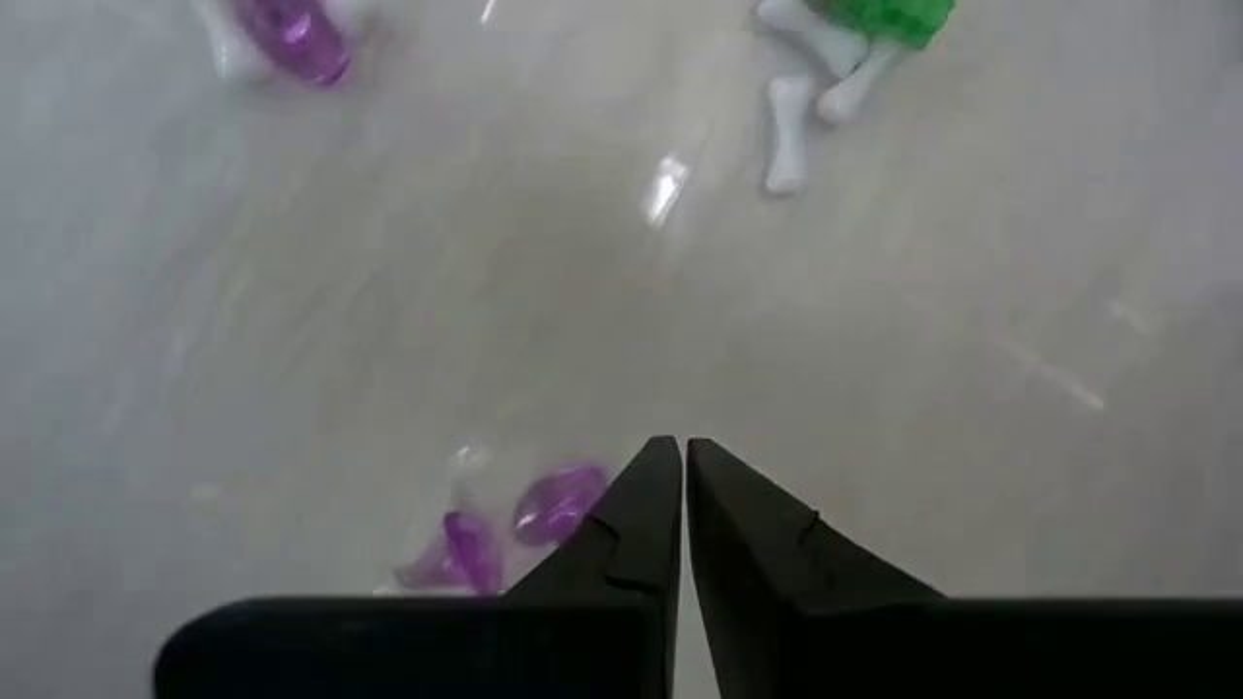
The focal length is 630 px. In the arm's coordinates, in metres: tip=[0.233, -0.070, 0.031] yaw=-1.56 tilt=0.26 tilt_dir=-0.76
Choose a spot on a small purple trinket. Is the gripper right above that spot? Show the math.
Small purple trinket: pixel (558, 501)
Where the gripper would land: (643, 412)
Gap right in the image ≈ -0.020 m
Gap up in the image ≈ -0.020 m
Image right, in the arm's axes = (cos(yaw), sin(yaw)) = (cos(-1.56), sin(-1.56)) = (0.011, -1.000)
Image up, in the arm's axes = (-sin(yaw), cos(yaw)) = (1.000, 0.011)
Move = gap right · image right + gap up · image up = -0.020 · (0.011, -1.000) + (-0.020) · (1.000, 0.011) = (-0.020, 0.020) m
Target = tip + move = (0.233, -0.070) + (-0.020, 0.020) = (0.213, -0.050) m
Length of the move = √((-0.020)² + 0.020²) = 0.028 m
Lined up (within 0.02 m)? 0.028 ≥ 0.02, so no
